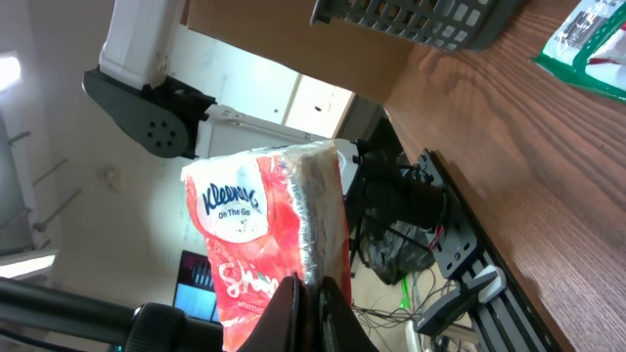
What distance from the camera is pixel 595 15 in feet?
1.012

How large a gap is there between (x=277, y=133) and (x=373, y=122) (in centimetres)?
209.8

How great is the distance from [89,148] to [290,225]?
131.95 inches

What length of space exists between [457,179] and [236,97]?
2356 mm

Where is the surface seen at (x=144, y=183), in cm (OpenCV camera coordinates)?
(-154.3, 7.4, 294.2)

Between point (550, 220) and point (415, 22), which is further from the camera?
point (415, 22)

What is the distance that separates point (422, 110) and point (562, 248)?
0.427 metres

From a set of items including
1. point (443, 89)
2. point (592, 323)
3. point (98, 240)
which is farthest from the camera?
point (98, 240)

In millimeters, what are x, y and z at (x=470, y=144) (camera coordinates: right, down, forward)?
(236, -46, 463)

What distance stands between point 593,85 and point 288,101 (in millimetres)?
2377

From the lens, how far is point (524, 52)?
41.1 cm

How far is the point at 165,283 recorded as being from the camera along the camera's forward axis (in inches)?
136.38

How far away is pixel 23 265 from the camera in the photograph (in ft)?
9.945

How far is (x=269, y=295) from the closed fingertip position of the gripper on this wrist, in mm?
20

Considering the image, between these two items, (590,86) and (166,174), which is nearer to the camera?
(590,86)

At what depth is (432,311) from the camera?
34.4 centimetres

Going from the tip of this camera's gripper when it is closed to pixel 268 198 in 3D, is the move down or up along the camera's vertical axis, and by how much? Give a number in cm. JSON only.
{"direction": "up", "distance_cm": 2.7}

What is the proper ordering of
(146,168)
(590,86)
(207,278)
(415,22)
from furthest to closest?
(146,168) > (207,278) > (415,22) > (590,86)

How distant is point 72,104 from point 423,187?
3.117 meters

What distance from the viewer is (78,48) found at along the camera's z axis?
7.888ft

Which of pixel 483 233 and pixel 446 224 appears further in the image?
pixel 446 224

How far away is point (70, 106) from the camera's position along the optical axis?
103.41 inches

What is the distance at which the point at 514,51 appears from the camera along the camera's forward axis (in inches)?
17.07

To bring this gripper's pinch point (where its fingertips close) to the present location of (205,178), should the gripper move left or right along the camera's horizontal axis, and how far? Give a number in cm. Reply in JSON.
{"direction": "left", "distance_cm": 3.6}

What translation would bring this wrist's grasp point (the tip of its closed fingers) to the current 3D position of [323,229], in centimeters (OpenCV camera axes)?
(0.4, -1.8, 0.2)

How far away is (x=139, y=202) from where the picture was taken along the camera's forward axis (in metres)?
3.043

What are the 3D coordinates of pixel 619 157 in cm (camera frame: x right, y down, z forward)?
(25.7, -1.5, 26.1)
